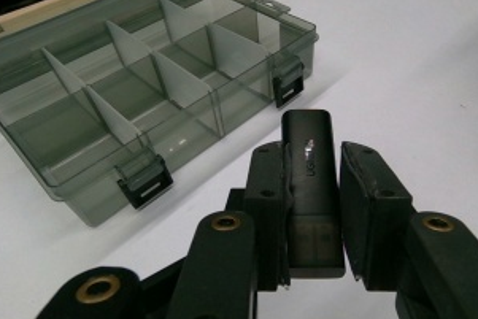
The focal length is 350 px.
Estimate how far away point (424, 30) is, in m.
0.32
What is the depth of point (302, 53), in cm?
24.8
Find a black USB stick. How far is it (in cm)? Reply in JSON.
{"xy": [313, 221], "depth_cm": 9.4}
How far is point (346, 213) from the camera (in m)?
0.09
